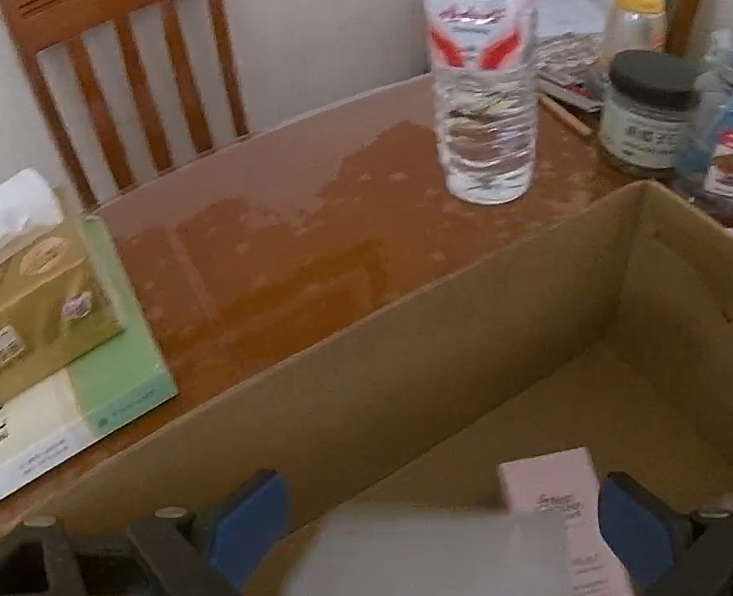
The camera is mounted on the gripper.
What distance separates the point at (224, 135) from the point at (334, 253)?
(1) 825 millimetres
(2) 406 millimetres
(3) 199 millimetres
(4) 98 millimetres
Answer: 1
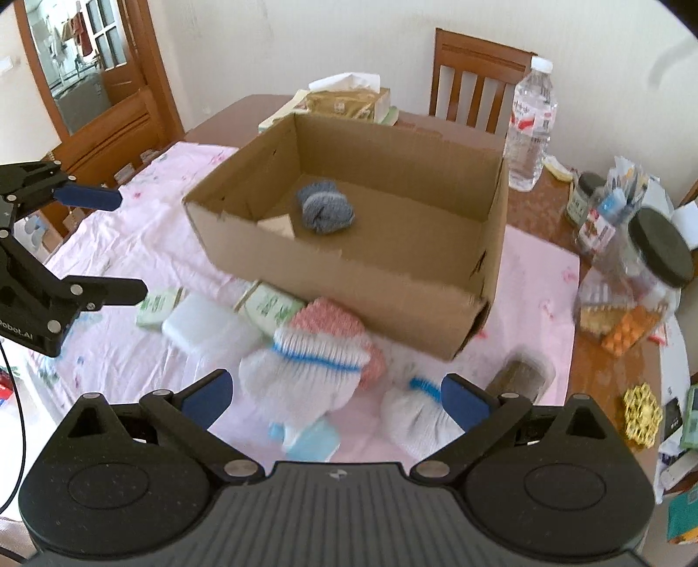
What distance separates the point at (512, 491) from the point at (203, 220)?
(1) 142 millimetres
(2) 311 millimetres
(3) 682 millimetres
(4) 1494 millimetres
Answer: 2
